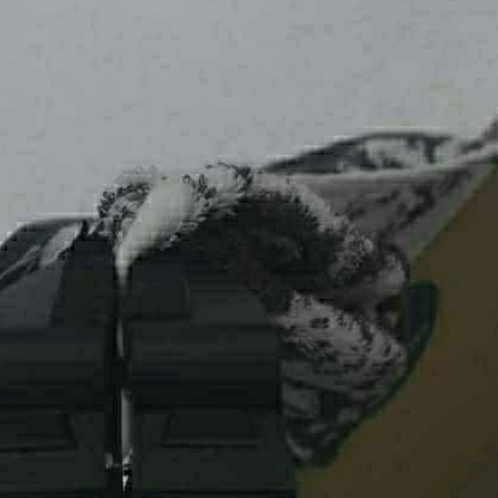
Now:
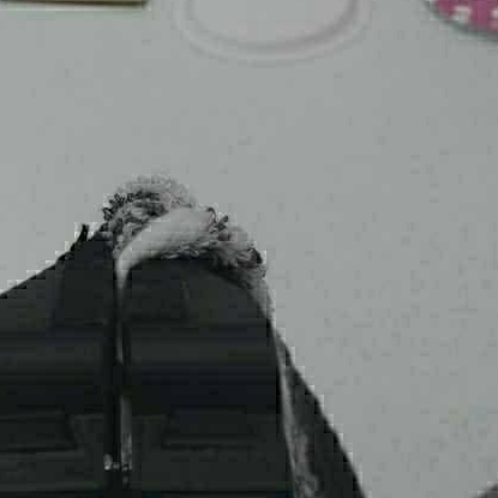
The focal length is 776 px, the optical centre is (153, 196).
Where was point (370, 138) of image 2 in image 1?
out of view
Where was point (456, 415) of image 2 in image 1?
[393, 108]
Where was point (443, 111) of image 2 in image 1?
out of view
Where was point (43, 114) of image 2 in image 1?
out of view
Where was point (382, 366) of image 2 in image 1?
[284, 92]
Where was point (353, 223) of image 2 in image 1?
out of view
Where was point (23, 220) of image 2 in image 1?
out of view
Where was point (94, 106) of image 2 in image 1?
out of view
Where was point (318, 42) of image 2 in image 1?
out of view
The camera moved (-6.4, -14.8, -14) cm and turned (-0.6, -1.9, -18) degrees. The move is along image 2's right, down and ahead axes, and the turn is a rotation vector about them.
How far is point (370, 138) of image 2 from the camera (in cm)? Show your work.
Same point in image 1: out of view, so can't triangulate
Depth by eye ≈ 69.3 cm
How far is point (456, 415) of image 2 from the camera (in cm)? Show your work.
Same point in image 1: (393, 108)
Lens distortion: small
With the camera's turn undone = (393, 108) rotated by (0.6, 1.9, 18) degrees = (438, 182)
Parallax in y = 182 - 415 = -233 px
Pixels from centre = 182 - 196 = -14 px
Depth = (focal length × move down - pixels from centre × move ahead) / parallax = (776 × (-14.8) - (-14) × (-14)) / (-233) = (-11484.8 - 196) / (-233) = -11680.8 / (-233) = 50.1 cm
